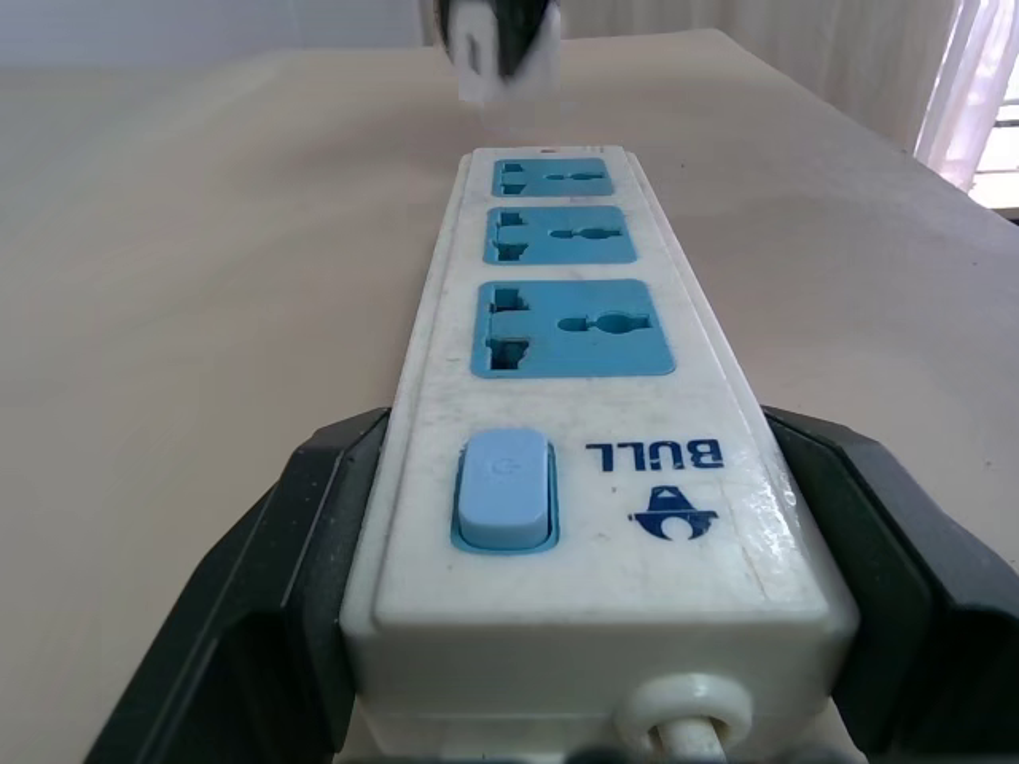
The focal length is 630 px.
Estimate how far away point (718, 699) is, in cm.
6.6
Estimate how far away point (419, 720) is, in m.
0.073
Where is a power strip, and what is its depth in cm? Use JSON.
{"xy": [593, 564], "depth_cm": 6.9}
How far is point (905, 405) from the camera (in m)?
0.146
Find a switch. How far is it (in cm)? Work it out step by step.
Location: (503, 508)
Opposite edges: (459, 489), (548, 489)
Size in pixels = 548 - 459 = 89 px
True size ~ 1.0 cm
Distance from the camera = focal length * true size / size in pixels = 630 * 1.0 / 89 = 7.1 cm
